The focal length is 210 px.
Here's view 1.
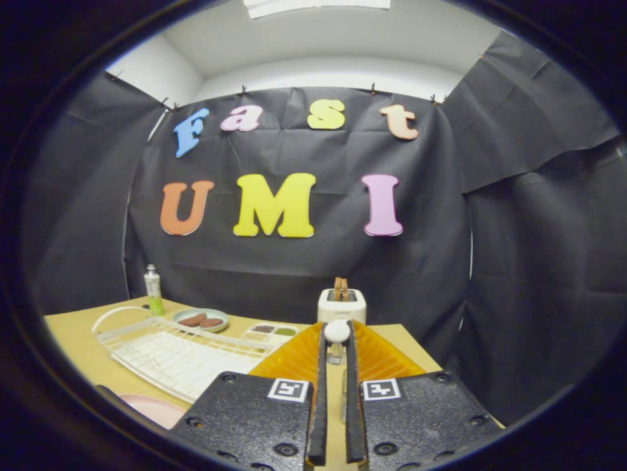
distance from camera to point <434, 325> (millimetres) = 742
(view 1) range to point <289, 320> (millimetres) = 804
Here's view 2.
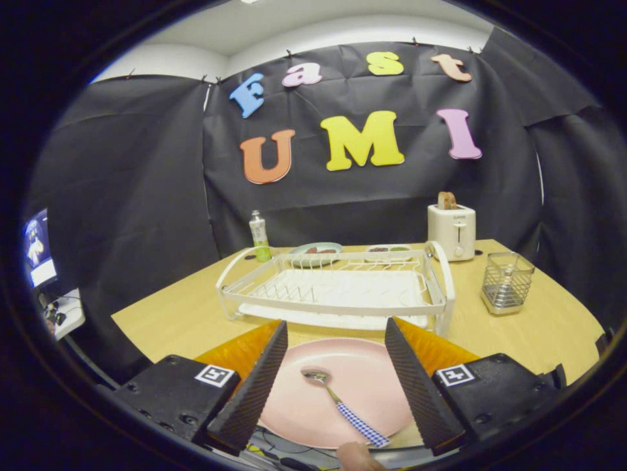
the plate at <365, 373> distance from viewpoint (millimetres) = 201
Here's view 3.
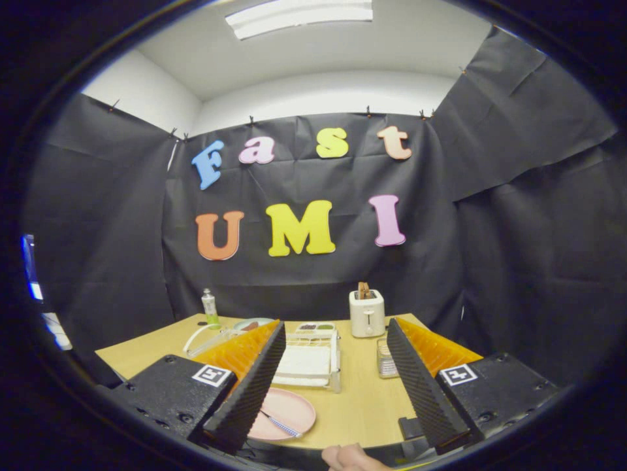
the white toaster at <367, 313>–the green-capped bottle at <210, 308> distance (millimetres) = 658
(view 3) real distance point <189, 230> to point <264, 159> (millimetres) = 679
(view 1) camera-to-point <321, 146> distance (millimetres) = 897
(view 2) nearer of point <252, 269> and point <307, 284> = point <307, 284>
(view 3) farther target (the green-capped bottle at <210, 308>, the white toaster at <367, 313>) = green-capped bottle
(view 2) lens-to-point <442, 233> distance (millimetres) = 514
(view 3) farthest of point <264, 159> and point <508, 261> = point <264, 159>
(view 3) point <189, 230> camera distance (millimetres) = 1160
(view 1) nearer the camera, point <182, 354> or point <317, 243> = point <182, 354>
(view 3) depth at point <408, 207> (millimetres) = 1029
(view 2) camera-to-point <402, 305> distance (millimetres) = 353
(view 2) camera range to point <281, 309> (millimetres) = 366
